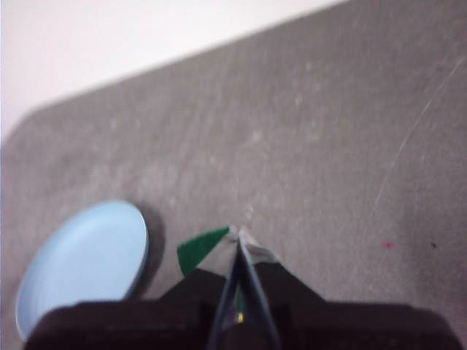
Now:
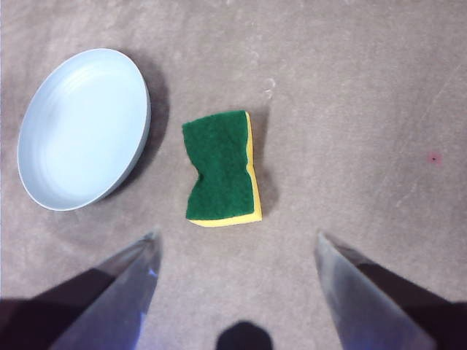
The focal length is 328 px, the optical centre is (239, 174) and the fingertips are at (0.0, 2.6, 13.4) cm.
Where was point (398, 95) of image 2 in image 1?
[347, 203]
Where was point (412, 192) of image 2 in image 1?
[379, 275]
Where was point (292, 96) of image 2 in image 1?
[267, 216]
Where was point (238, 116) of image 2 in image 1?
[224, 230]
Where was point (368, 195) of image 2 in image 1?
[344, 284]
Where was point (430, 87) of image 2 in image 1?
[370, 194]
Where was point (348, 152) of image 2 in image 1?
[320, 251]
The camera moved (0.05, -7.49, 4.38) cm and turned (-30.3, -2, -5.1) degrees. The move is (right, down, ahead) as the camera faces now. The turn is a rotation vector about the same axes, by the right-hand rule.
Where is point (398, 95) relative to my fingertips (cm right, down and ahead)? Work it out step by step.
In image 1: (347, 203)
Lens distortion: small
With the camera's turn undone = (347, 203) rotated by (30.3, 2, 5.1) degrees = (376, 31)
Shift in y = 31 - 95 = -64 px
Pixels from centre = 31 - 174 = -143 px
Depth = (focal length × move down - pixels from centre × move ahead) / shift = (328 × (-7.49) - (-143) × 4.38) / (-64) = (-2456.72 - (-626.34)) / (-64) = -1830.38 / (-64) = 28.6 cm
Right of the camera ≈ 13.7 cm
Down from the camera ≈ -6.8 cm
Offset = (right, down, depth) - fingertips = (13.7, -6.8, 28.6) - (0.0, 2.6, 13.4) = (13.7, -9.4, 15.2) cm
Between the fingers? no
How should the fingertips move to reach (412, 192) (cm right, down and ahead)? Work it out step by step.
In image 1: (379, 275)
Lens distortion: small
With the camera's turn undone = (379, 275) rotated by (30.3, 2, 5.1) degrees = (387, 110)
Shift in y = 110 - 192 = -82 px
Pixels from centre = 110 - 174 = -64 px
Depth = (focal length × move down - pixels from centre × move ahead) / shift = (328 × (-7.49) - (-64) × 4.38) / (-82) = (-2456.72 - (-280.32)) / (-82) = -2176.4 / (-82) = 26.5 cm
Right of the camera = (x - centre x) × depth / focal length = (412 - 239) × 26.5 / 328 = 14.0 cm
Down from the camera = (y - centre y) × depth / focal length = (192 - 174) × 26.5 / 328 = 1.5 cm
Offset = (right, down, depth) - fingertips = (14.0, 1.5, 26.5) - (0.0, 2.6, 13.4) = (14.0, -1.1, 13.1) cm
Between the fingers? no
